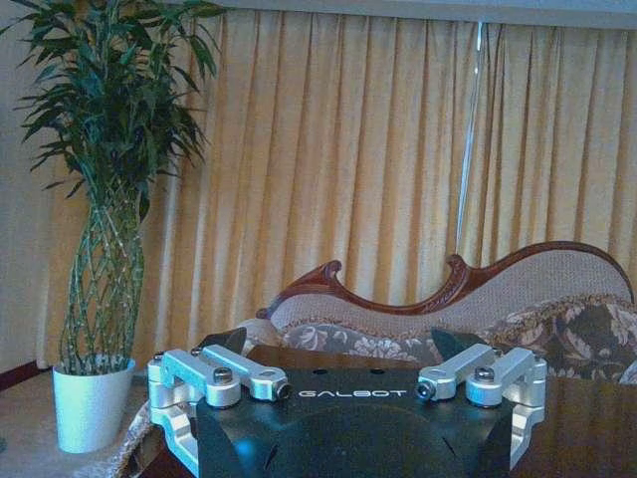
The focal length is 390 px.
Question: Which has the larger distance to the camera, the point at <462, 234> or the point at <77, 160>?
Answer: The point at <462, 234>

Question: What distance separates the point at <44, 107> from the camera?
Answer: 1.56 meters

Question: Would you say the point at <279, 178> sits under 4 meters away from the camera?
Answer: Yes

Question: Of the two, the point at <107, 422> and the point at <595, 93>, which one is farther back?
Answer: The point at <595, 93>

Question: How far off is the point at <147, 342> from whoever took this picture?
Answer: 2.39 meters

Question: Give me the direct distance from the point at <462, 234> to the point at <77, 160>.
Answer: 2.02 meters

